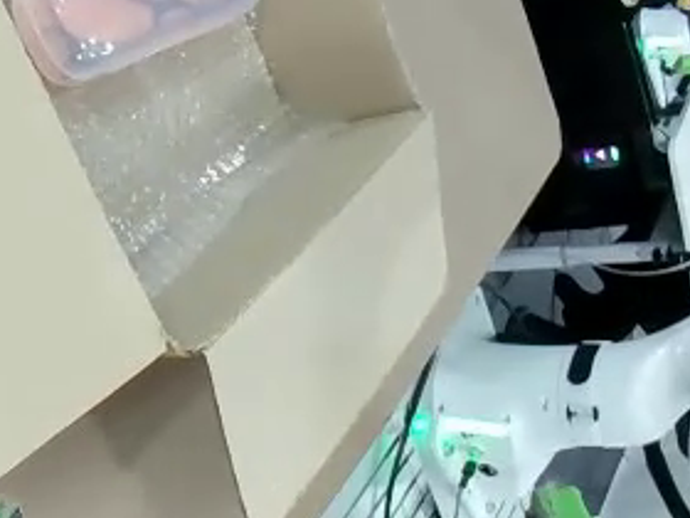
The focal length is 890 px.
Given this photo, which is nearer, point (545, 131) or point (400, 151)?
point (400, 151)

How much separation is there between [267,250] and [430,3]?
419mm

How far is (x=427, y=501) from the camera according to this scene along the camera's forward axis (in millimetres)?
983

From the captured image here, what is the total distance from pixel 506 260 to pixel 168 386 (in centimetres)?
193.7

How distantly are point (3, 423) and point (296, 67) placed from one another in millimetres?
319

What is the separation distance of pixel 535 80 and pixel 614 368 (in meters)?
0.315

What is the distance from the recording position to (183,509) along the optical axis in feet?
1.559

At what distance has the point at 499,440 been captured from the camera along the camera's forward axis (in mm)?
956

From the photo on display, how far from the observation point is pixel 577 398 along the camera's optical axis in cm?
90.2

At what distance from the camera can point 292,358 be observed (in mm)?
402

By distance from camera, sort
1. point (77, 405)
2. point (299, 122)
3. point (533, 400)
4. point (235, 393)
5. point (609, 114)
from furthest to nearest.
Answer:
point (609, 114) → point (533, 400) → point (299, 122) → point (235, 393) → point (77, 405)

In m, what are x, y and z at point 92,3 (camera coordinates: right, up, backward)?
(-0.125, 0.129, -0.426)

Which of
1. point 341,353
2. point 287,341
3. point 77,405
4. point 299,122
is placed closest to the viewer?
point 77,405

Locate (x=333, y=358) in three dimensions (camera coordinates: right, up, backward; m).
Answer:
(-0.005, -0.049, -0.439)

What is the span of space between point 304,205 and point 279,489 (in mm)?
138

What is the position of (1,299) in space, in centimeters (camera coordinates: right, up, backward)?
(-11.7, -1.4, -29.1)

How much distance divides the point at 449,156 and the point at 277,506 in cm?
42.3

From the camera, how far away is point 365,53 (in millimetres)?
519

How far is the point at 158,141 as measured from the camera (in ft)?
1.541

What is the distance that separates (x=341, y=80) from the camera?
0.535m

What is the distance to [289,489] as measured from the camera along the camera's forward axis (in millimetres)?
419

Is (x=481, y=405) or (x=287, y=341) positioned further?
(x=481, y=405)

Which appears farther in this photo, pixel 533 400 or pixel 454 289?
pixel 533 400
